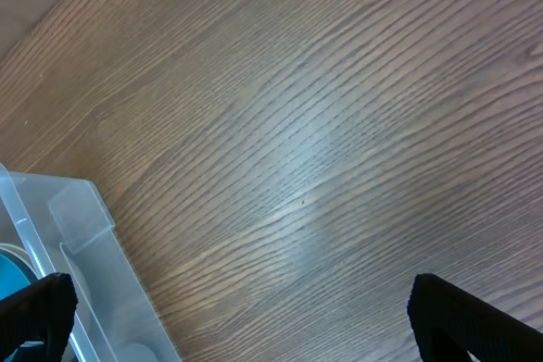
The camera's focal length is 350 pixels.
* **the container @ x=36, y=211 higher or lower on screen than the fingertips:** higher
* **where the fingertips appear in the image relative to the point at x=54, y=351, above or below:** above
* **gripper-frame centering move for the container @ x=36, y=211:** 19.1 cm to the left, then 10.6 cm down
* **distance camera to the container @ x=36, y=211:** 33.1 cm
